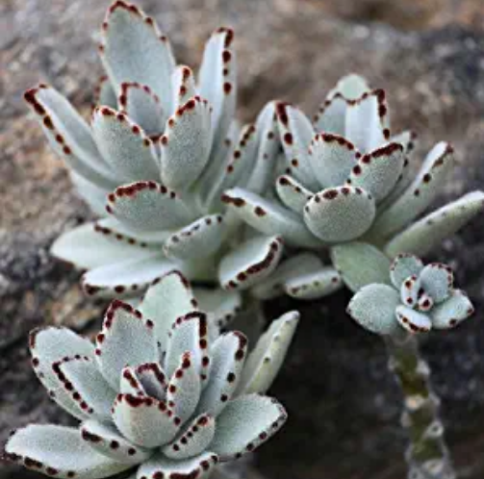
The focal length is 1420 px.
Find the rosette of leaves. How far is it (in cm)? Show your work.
Pixel: (411, 299)
Edges: (347, 308), (465, 293)
Size in pixels = √((465 − 347)² + (308 − 293)²) = 119 px
Real size ≈ 4.3 cm
Depth = focal length × real size / size in pixels = 1420 × 4.3 / 119 = 51.3 cm
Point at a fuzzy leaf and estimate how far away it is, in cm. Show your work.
Pixel: (219, 81)
Edges: (214, 151), (219, 28)
Size in pixels = √((219 − 214)² + (151 − 28)²) = 123 px
Real size ≈ 4.9 cm
Depth = focal length × real size / size in pixels = 1420 × 4.9 / 123 = 56.6 cm
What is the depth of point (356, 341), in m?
0.65
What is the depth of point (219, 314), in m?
0.57
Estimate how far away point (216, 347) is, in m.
0.51
